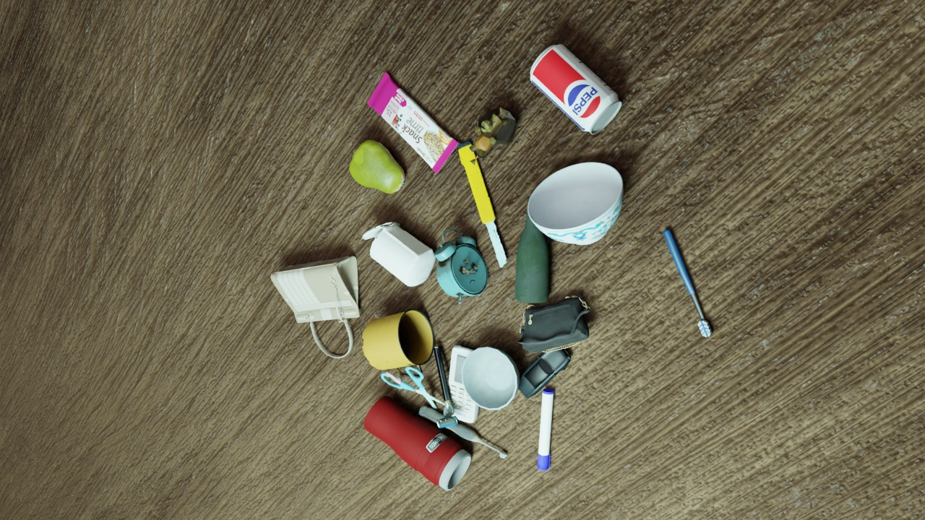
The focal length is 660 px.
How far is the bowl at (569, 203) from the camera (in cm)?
99.5
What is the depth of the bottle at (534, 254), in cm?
106.6
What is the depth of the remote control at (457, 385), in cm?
118.7
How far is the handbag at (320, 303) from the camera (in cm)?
132.1
